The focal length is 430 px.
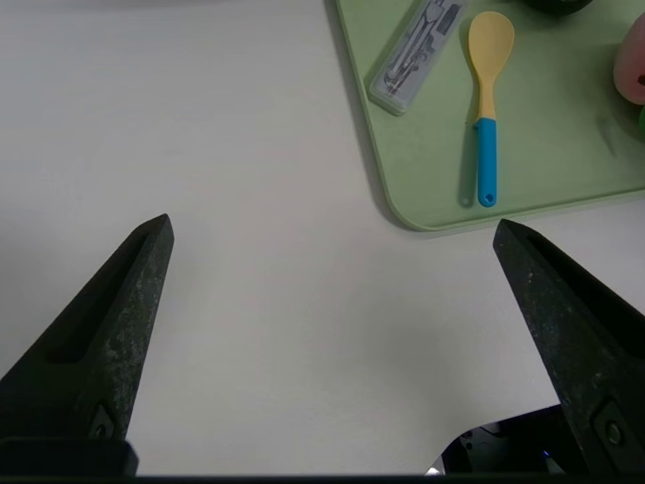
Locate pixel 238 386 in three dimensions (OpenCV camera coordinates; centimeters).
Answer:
(-5.6, 9.6, 28.4)

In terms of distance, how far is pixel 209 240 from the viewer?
30.1 cm

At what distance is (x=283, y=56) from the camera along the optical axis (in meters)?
0.344

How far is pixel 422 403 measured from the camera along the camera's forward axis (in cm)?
30.7

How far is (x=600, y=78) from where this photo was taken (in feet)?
1.324

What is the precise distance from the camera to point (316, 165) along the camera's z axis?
0.330 metres

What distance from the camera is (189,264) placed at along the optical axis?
295 millimetres

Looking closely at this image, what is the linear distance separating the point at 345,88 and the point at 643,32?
244 mm

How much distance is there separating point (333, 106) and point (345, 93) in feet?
0.053

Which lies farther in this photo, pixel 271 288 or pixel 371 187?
pixel 371 187

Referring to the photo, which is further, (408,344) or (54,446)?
(408,344)

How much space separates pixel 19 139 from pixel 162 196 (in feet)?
0.349

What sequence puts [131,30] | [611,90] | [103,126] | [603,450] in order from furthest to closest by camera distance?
[611,90] → [131,30] → [103,126] → [603,450]

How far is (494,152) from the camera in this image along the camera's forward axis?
0.343m

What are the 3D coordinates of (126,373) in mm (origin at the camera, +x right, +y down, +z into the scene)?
(-41, 27, 88)

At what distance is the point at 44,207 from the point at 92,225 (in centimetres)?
3.4

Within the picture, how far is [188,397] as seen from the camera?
27.6cm

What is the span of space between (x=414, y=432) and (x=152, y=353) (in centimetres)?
18.6

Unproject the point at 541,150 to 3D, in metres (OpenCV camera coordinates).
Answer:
(0.183, -0.077, 0.372)

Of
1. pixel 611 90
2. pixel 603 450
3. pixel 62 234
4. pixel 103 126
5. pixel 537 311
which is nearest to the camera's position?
pixel 603 450

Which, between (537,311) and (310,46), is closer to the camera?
(537,311)

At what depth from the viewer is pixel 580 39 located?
0.409 meters

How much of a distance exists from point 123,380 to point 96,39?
32.0 cm
